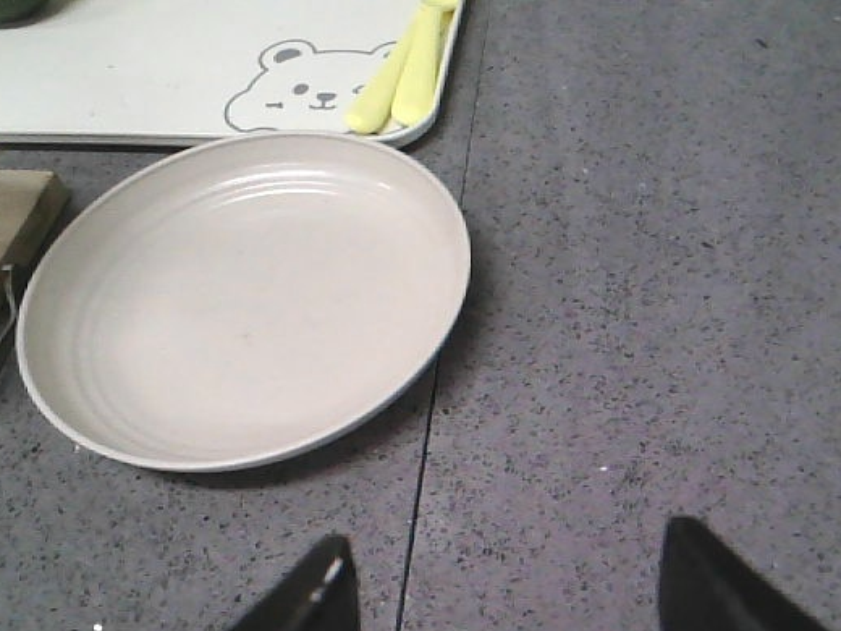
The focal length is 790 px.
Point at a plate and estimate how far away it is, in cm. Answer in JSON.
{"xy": [264, 285], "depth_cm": 38.0}
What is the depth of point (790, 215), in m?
0.378
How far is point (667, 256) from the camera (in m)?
0.369
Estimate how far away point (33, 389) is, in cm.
31.9
